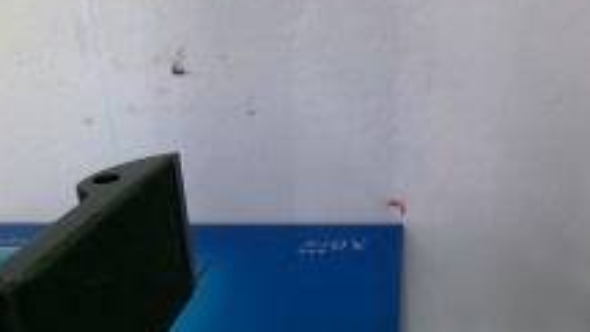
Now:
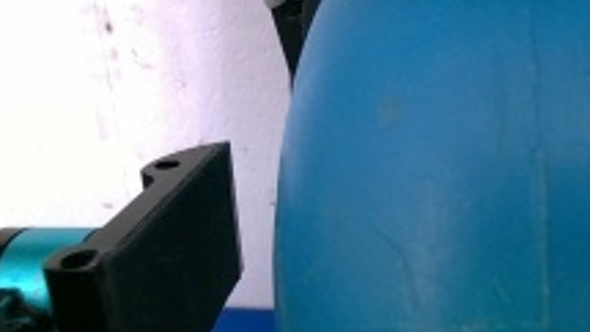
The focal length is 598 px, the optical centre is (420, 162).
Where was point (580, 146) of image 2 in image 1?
out of view
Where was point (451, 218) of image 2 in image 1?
out of view
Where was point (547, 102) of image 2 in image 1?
out of view
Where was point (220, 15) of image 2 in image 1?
out of view
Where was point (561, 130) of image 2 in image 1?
out of view
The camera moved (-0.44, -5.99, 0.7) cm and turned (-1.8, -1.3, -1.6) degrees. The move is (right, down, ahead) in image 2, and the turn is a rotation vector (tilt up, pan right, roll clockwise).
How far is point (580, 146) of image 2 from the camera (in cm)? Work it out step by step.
Same point in image 1: out of view, so can't triangulate
Depth by eye: about 5.4 cm
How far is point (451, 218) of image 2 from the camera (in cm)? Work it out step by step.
Same point in image 1: out of view, so can't triangulate
Depth by eye: about 5.4 cm
